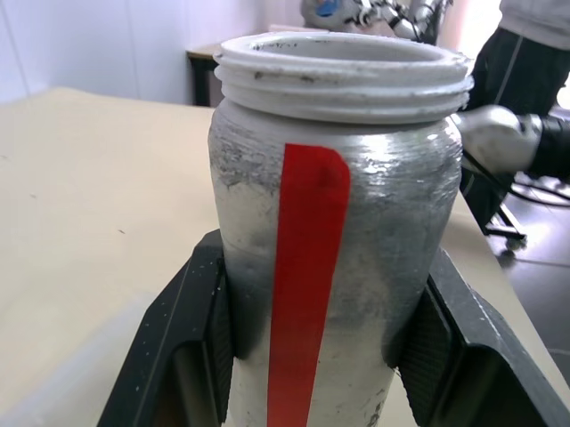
Need depth of the spot at pixel (345, 382) from the camera.
[a] 116 mm
[b] 311 mm
[c] 71 mm
[d] 190 mm
c
What is the depth separation between the spot at pixel (288, 223) and the spot at pixel (513, 311), the farther of the two?
[a] 109 mm
[b] 209 mm
b
How far off is the spot at pixel (465, 312) from whoever took this picture?
[a] 61 mm
[b] 31 mm
a
how far is the spot at pixel (310, 319) from the spot at pixel (348, 327) in real life
7 mm
the depth at the spot at pixel (310, 319)?
[a] 132 mm
[b] 62 mm
[c] 281 mm
[d] 29 mm
b
